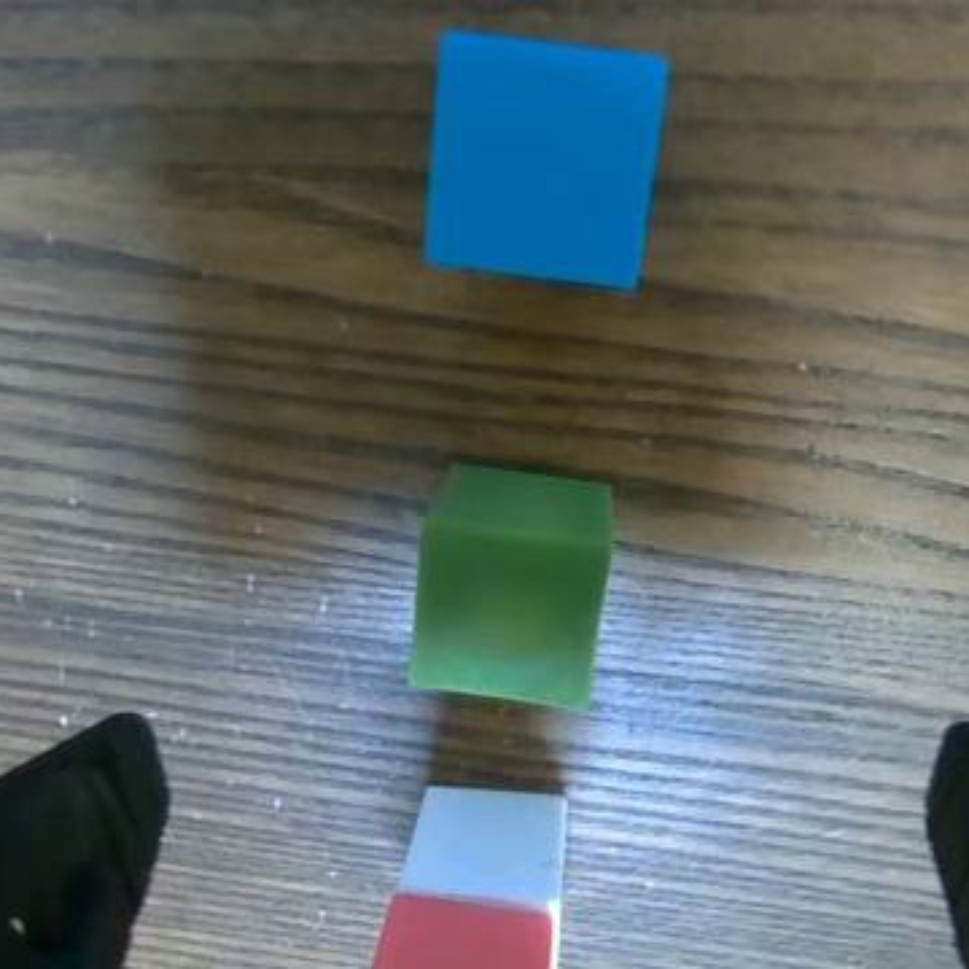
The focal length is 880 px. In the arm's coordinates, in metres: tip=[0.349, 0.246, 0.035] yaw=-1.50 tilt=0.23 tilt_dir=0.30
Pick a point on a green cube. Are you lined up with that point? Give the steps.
Green cube: at (512, 585)
Going straight down, the gripper lands at: (556, 665)
Gap right in the picture ≈ -0.006 m
Gap up in the picture ≈ 0.012 m
Picture right, in the arm's axes = (cos(yaw), sin(yaw)) = (cos(-1.50), sin(-1.50)) = (0.071, -0.997)
Picture up, in the arm's axes = (-sin(yaw), cos(yaw)) = (0.997, 0.071)
Move = gap right × picture right + gap up × picture up = -0.006 × (0.071, -0.997) + 0.012 × (0.997, 0.071) = (0.012, 0.007) m
New position = tip + move = (0.349, 0.246) + (0.012, 0.007) = (0.361, 0.253) m
Distance to move = √(0.012² + 0.007²) = 0.014 m
Lined up (within 0.02 m)? 0.014 < 0.02, so yes
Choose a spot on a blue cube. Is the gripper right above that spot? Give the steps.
Blue cube: at (547, 157)
Going straight down, the gripper lands at: (556, 665)
Gap right in the picture ≈ -0.002 m
Gap up in the picture ≈ 0.066 m
Picture right, in the arm's axes = (cos(yaw), sin(yaw)) = (cos(-1.50), sin(-1.50)) = (0.071, -0.997)
Picture up, in the arm's axes = (-sin(yaw), cos(yaw)) = (0.997, 0.071)
Move = gap right × picture right + gap up × picture up = -0.002 × (0.071, -0.997) + 0.066 × (0.997, 0.071) = (0.066, 0.007) m
New position = tip + move = (0.349, 0.246) + (0.066, 0.007) = (0.415, 0.253) m
Distance to move = √(0.066² + 0.007²) = 0.066 m
Lined up (within 0.02 m)? 0.066 ≥ 0.02, so no
